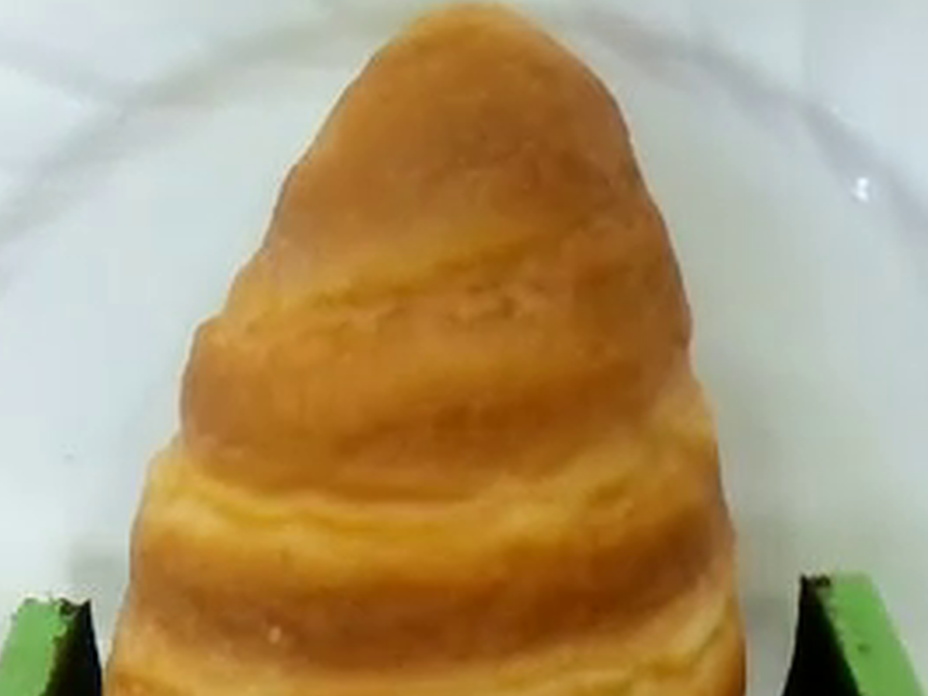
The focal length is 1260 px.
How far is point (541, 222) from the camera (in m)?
0.111
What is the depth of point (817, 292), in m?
0.136
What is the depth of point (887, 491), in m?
0.142
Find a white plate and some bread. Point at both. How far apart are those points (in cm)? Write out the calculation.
White plate: at (5, 106), depth ≈ 13.3 cm
Bread: at (425, 659), depth ≈ 10.9 cm
Offset in the image plane ≈ 6.9 cm
Depth offset = 13.3 - 10.9 = 2.4 cm
Distance = √(offset in the image plane² + depth offset²) = √(6.9² + 2.4²) = 7.3 cm
